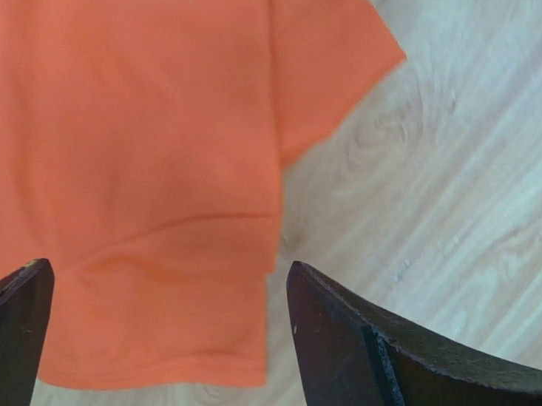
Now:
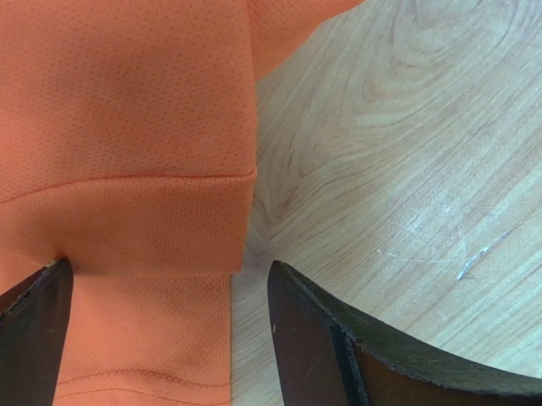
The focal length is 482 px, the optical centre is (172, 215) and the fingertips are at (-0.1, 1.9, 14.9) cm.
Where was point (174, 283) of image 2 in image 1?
[230, 286]
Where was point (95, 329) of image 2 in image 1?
[178, 322]
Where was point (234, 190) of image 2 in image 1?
[267, 224]
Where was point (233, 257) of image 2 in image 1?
[267, 268]
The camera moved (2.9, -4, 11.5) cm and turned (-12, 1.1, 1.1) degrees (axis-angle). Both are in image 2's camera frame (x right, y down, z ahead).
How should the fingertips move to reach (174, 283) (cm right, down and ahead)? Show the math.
Match in image 1: (230, 286)
Lens distortion: small
With the camera's turn undone = (230, 286) rotated by (12, -1.1, -1.1) degrees = (221, 183)
Parallax in y = 183 - 283 = -100 px
Pixels from centre = 183 - 215 = -32 px
Depth = (focal length × move down - pixels from centre × move ahead) / parallax = (482 × (-4) - (-32) × 11.5) / (-100) = (-1928 - (-368)) / (-100) = -1560 / (-100) = 15.6 cm
Right of the camera = (x - centre x) × depth / focal length = (174 - 172) × 15.6 / 482 = 0.1 cm
Down from the camera = (y - centre y) × depth / focal length = (283 - 215) × 15.6 / 482 = 2.2 cm
Offset = (right, down, depth) - fingertips = (0.1, 2.2, 15.6) - (-0.1, 1.9, 14.9) = (0.2, 0.3, 0.7) cm
Between the fingers? yes
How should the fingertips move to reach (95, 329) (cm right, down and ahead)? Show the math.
Match in image 1: (178, 322)
Lens distortion: small
With the camera's turn undone = (178, 322) rotated by (12, -1.1, -1.1) degrees = (170, 219)
Parallax in y = 219 - 329 = -110 px
Pixels from centre = 219 - 215 = 4 px
Depth = (focal length × move down - pixels from centre × move ahead) / parallax = (482 × (-4) - 4 × 11.5) / (-110) = (-1928 - 46) / (-110) = -1974 / (-110) = 17.9 cm
Right of the camera = (x - centre x) × depth / focal length = (95 - 172) × 17.9 / 482 = -2.9 cm
Down from the camera = (y - centre y) × depth / focal length = (329 - 215) × 17.9 / 482 = 4.2 cm
Offset = (right, down, depth) - fingertips = (-2.9, 4.2, 17.9) - (-0.1, 1.9, 14.9) = (-2.8, 2.3, 3.0) cm
Between the fingers? no
